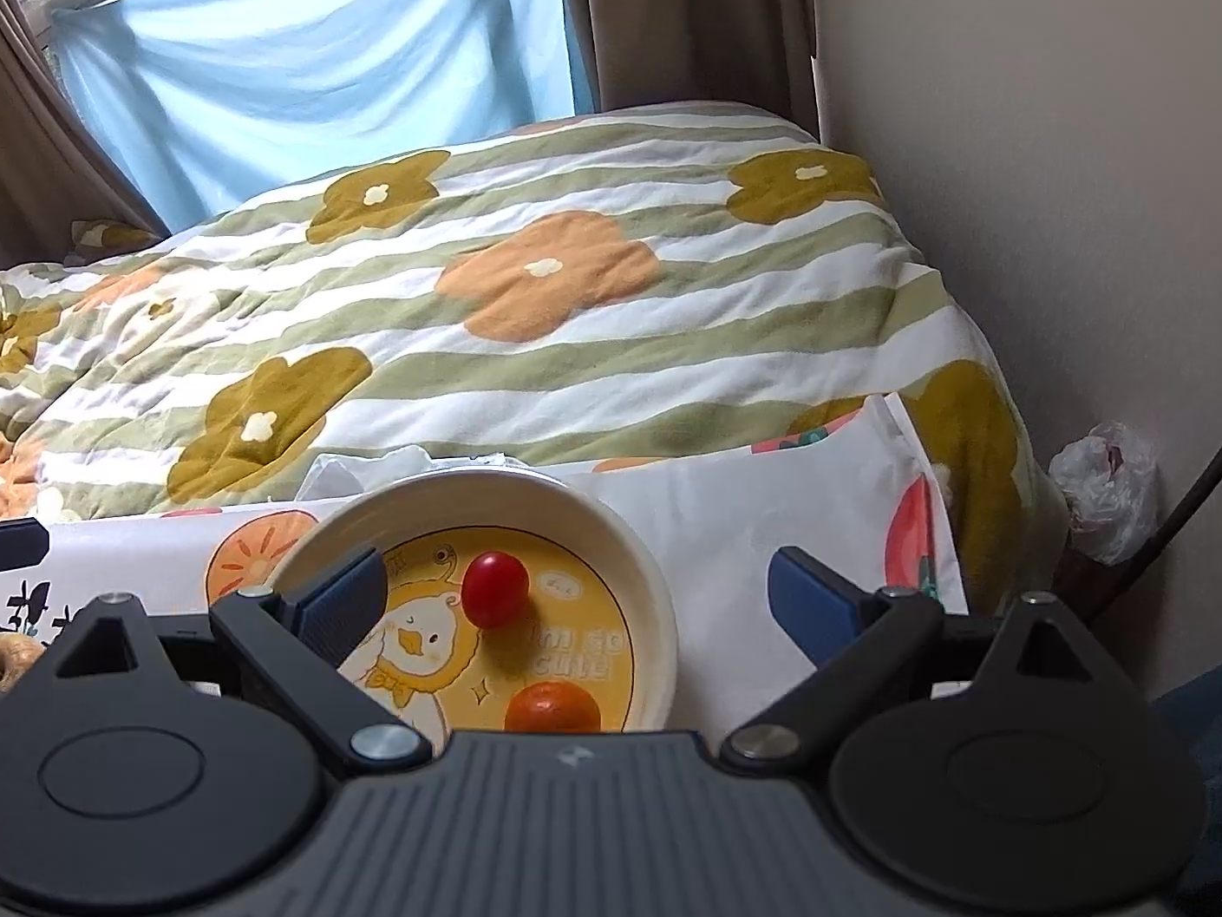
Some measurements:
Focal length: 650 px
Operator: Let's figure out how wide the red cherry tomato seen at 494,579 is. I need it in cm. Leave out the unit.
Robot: 3.0
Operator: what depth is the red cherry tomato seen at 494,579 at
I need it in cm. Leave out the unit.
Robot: 27.9
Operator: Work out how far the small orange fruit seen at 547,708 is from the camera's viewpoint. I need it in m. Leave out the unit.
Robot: 0.223
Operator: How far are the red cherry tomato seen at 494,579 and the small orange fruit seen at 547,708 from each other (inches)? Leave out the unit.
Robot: 2.8
